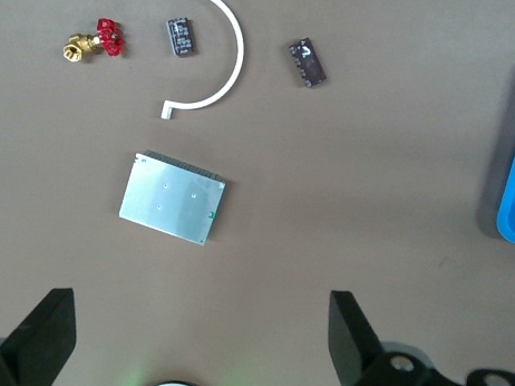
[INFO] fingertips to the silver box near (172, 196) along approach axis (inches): 17
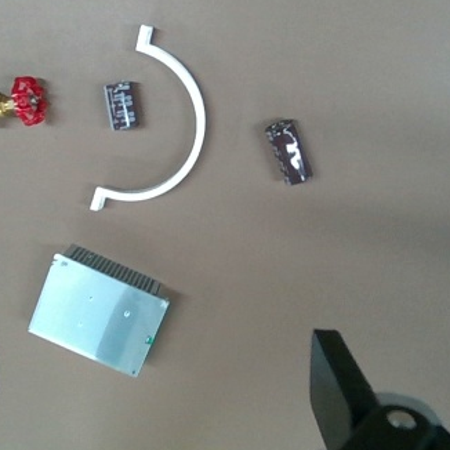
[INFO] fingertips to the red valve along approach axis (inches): 15
